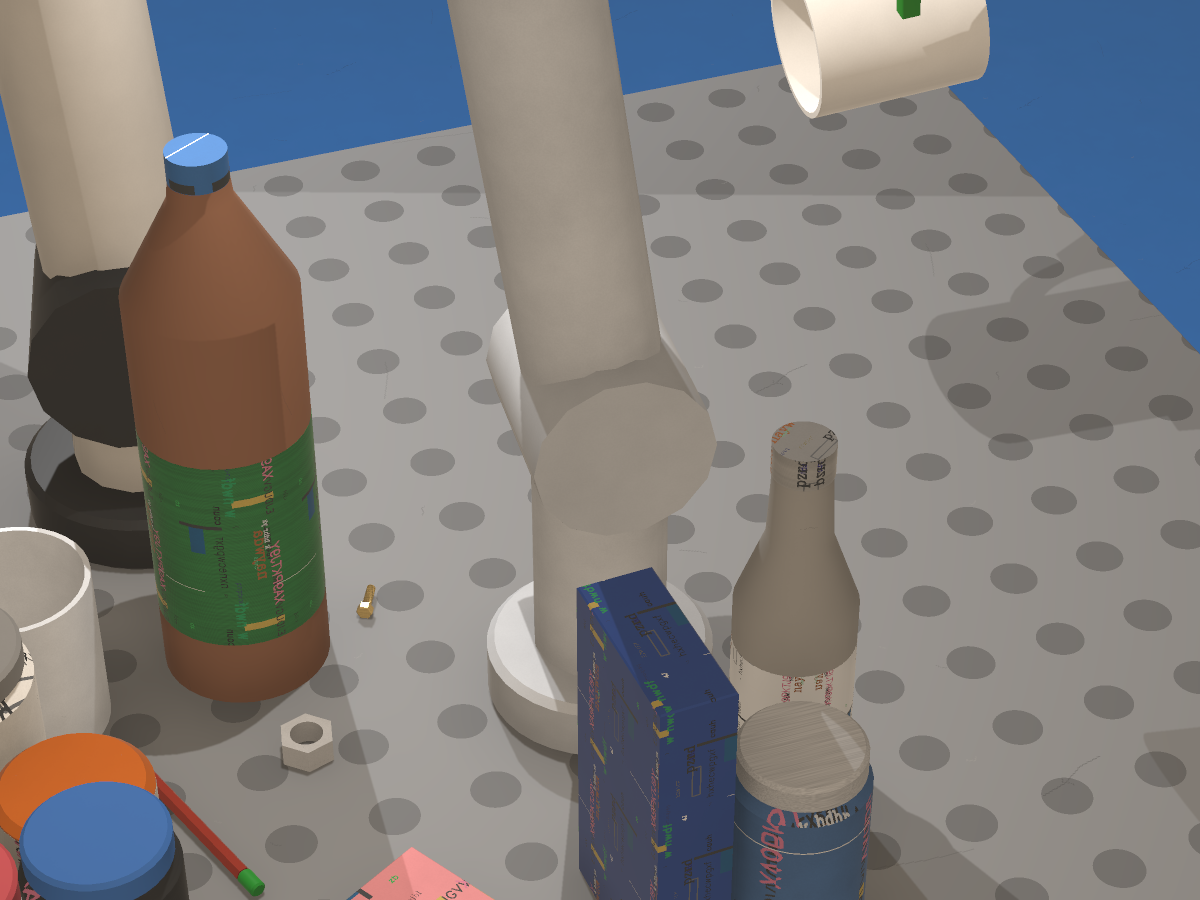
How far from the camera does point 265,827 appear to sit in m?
1.38

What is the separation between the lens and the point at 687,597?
1.47 metres

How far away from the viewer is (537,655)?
1430 millimetres

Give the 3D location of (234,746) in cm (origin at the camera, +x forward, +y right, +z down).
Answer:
(142.8, -18.8, 15.3)

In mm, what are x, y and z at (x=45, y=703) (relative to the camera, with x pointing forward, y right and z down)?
(1390, -278, 127)

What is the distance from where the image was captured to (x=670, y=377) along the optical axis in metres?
1.30

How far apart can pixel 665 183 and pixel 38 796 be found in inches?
29.76

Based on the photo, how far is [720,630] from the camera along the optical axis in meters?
1.50

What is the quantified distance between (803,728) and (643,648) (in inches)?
3.61

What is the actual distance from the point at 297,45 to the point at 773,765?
2537 mm

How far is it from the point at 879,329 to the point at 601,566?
1.351 feet

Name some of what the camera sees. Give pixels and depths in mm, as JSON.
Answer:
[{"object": "bottle", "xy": [225, 437], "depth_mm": 1347}, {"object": "jar", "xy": [801, 805], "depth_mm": 1227}]

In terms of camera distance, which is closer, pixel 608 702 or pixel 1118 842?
pixel 608 702

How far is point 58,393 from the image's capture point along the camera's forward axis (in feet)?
4.82

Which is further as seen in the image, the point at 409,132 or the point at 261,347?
the point at 409,132

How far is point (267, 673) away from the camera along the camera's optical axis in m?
1.45

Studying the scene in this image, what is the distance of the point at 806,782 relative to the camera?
1226mm

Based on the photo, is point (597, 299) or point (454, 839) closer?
point (597, 299)
